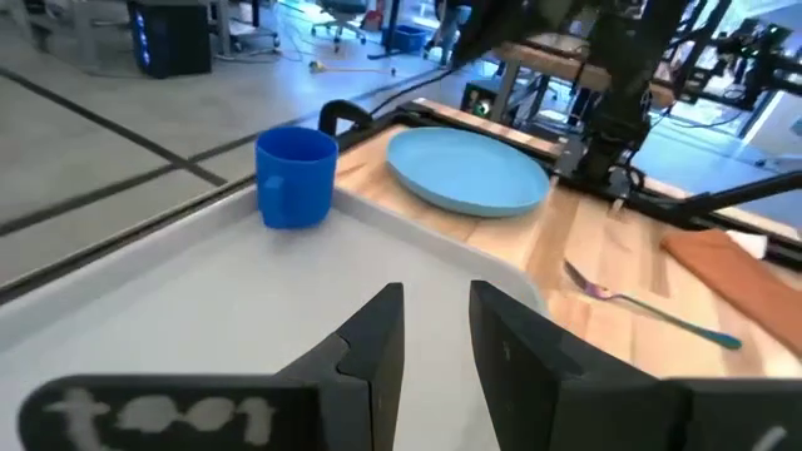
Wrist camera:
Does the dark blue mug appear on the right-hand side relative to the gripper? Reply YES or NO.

NO

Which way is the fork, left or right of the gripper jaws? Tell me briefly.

I'm going with right.

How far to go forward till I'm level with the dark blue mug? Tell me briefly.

Around 38.3 centimetres forward.

